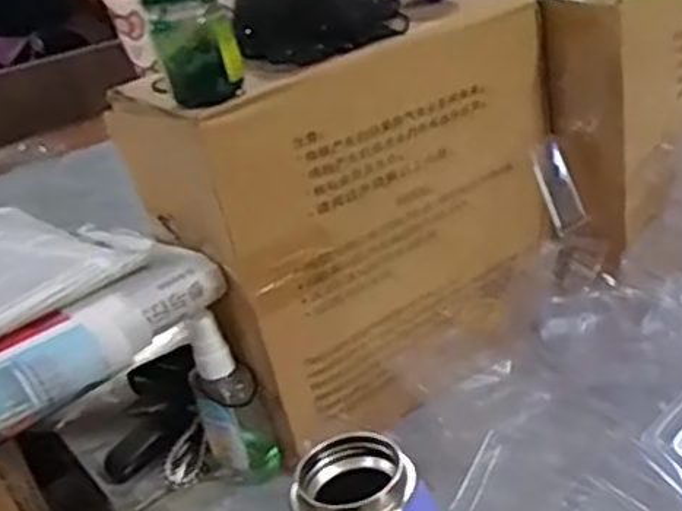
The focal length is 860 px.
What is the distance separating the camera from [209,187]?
532 mm

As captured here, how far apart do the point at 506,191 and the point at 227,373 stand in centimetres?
25.3

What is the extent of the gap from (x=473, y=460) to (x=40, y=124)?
1.304 metres

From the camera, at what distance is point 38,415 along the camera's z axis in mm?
507

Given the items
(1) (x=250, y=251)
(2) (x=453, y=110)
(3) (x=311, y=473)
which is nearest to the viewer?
(3) (x=311, y=473)

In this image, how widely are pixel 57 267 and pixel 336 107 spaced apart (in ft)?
0.638

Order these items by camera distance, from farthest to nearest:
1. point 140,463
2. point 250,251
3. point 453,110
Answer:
point 140,463
point 453,110
point 250,251

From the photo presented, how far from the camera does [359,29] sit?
0.566 meters

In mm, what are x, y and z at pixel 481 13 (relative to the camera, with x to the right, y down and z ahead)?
(101, -172, 621)

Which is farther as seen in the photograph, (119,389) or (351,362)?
(119,389)

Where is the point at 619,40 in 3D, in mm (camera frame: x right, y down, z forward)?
(199, -155, 604)

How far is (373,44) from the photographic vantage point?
568mm

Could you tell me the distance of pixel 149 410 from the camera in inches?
29.53

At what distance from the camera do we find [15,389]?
49.5 cm

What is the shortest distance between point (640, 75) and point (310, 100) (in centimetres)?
25.3

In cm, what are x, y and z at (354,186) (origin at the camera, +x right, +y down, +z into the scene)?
(1.0, -4.5, 58.4)

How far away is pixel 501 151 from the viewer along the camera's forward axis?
656 mm

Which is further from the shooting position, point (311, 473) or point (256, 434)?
point (256, 434)

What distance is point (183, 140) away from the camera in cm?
52.4

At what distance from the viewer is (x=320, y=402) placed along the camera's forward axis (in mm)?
622

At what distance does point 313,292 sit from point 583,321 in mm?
218

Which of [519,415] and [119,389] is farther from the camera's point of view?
[119,389]

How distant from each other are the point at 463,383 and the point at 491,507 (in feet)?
0.341
